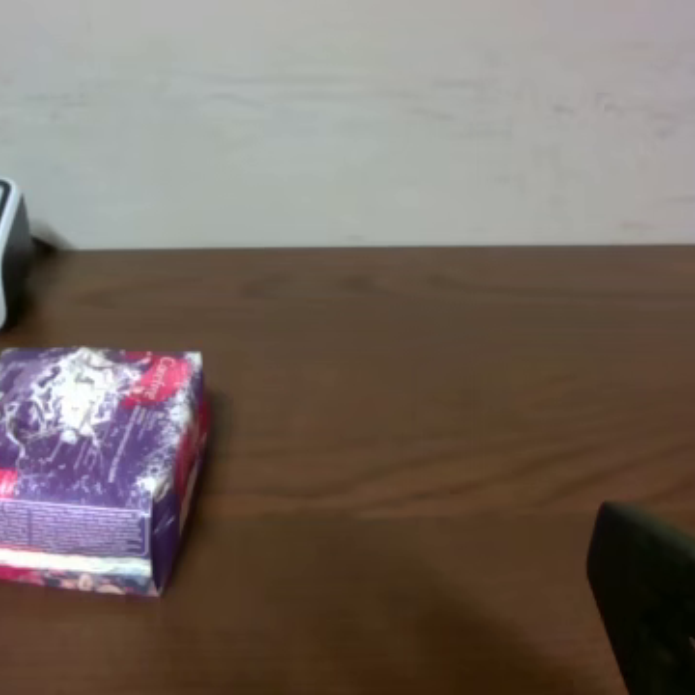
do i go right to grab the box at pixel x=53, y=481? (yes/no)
No

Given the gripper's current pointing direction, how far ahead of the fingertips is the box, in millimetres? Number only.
140

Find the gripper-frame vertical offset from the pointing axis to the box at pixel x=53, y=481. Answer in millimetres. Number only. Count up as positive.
-88

